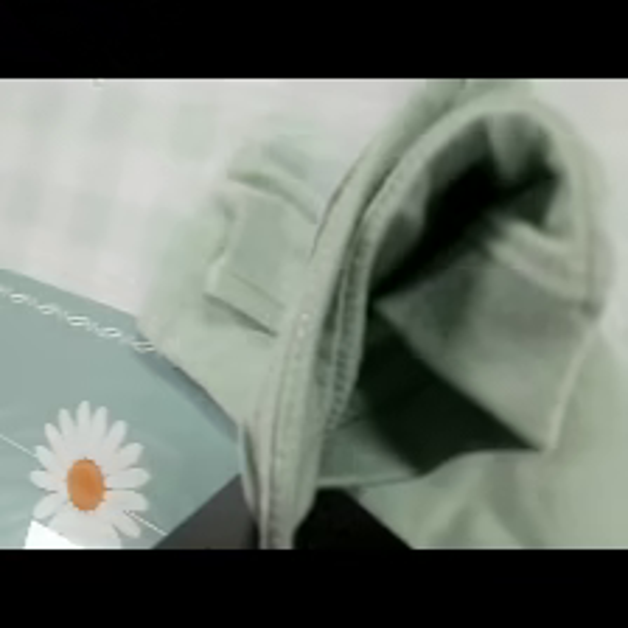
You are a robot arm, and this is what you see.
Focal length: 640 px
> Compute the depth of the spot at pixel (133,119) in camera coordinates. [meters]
That's 0.464 meters.
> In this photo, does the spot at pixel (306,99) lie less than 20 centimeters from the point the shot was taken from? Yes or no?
No.
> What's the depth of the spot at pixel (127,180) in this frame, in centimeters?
Somewhere near 46.4 centimeters.
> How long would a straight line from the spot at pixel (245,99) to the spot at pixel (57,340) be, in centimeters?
Around 21.2 centimeters.
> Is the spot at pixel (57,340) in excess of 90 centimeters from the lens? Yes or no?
No.
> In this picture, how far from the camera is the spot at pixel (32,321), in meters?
That's 0.477 meters.
